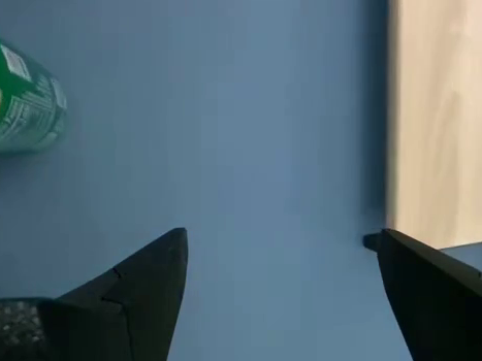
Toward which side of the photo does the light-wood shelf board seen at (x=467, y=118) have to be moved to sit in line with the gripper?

left

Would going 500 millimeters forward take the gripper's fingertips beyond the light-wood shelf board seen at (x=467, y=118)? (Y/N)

Y

